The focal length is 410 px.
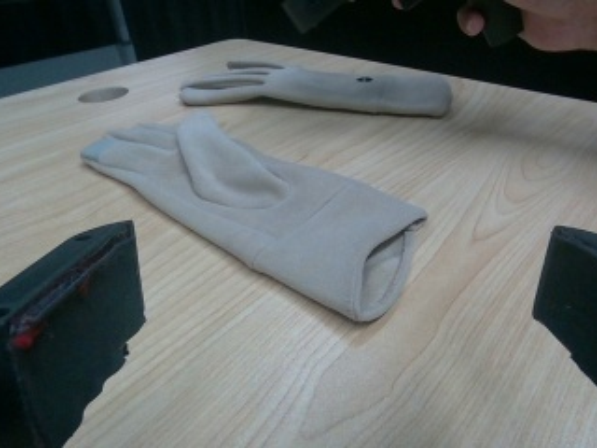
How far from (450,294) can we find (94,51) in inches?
69.02

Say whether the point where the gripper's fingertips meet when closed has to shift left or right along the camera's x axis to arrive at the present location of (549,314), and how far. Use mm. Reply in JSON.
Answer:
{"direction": "right", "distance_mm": 44}

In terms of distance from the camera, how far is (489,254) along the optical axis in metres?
0.194

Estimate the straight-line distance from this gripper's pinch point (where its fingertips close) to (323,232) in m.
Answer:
0.100

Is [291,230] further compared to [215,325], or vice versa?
[291,230]

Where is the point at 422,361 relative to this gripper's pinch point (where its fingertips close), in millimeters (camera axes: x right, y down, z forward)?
(36, 43, 36)

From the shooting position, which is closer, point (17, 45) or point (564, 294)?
point (564, 294)

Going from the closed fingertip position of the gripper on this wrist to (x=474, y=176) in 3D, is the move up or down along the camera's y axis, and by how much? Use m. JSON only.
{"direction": "up", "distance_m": 0.037}

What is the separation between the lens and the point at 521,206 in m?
0.224

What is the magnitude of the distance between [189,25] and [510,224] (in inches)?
59.90

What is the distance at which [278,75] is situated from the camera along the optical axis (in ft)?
1.216

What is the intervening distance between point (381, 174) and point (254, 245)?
102 mm

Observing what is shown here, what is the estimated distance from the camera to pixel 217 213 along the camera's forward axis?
23.2 cm

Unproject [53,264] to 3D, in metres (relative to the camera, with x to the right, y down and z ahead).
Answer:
(-0.043, 0.007, 0.071)

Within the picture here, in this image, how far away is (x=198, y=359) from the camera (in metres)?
0.154

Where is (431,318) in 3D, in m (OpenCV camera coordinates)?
(0.055, 0.038, 0.165)

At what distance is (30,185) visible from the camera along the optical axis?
0.269 meters

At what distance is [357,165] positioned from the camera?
0.271 m

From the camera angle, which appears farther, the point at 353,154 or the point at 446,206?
the point at 353,154

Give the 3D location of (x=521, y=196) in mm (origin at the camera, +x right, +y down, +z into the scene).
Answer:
(129, -16, 232)

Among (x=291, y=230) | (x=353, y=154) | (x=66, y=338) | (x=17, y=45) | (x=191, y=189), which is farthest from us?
(x=17, y=45)

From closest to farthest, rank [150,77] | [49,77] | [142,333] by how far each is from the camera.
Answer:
[142,333]
[150,77]
[49,77]

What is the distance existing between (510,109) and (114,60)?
1.667 metres

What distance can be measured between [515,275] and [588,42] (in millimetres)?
174

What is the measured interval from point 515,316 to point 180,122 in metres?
0.293

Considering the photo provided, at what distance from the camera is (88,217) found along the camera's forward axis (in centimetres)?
23.5

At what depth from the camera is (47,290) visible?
0.064 meters
